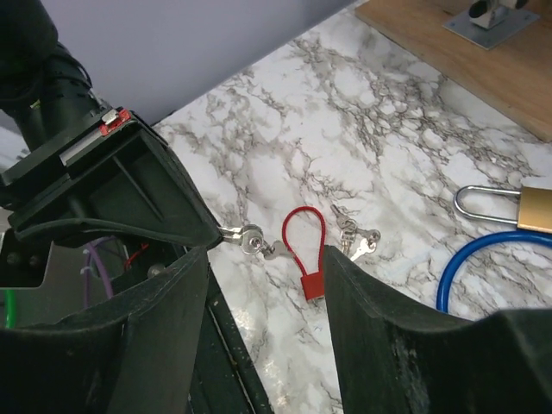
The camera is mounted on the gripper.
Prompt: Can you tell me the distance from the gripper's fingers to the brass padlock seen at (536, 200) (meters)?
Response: 0.385 metres

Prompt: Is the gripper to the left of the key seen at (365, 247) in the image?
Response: yes

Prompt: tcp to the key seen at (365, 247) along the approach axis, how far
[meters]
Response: 0.159 metres

